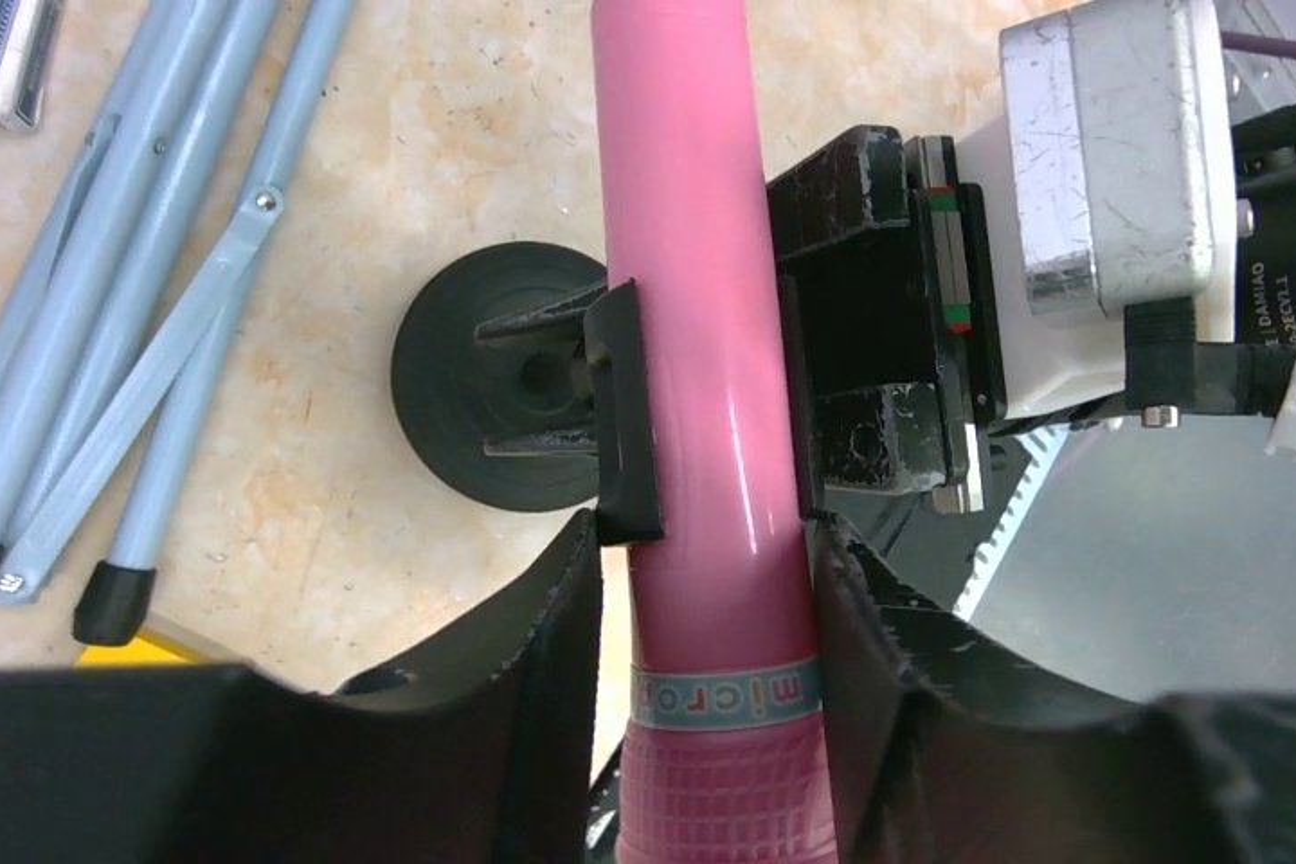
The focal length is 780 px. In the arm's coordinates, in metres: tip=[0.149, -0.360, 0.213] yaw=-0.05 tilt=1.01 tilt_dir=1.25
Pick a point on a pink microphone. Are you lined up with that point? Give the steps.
Pink microphone: at (726, 769)
Spot straight below the gripper: (714, 533)
Gap right in the image ~ -0.008 m
Gap up in the image ~ -0.035 m
Image right, in the arm's axes = (cos(yaw), sin(yaw)) = (cos(-0.05), sin(-0.05)) = (0.999, -0.050)
Image up, in the arm's axes = (-sin(yaw), cos(yaw)) = (0.050, 0.999)
Move = gap right * image right + gap up * image up = -0.008 * (0.999, -0.050) + (-0.035) * (0.050, 0.999) = (-0.010, -0.035) m
New position = tip + move = (0.149, -0.360) + (-0.010, -0.035) = (0.139, -0.395) m
Length of the move = sqrt((-0.010)**2 + (-0.035)**2) = 0.036 m
Lined up (within 0.02 m)? 0.036 >= 0.02, so no
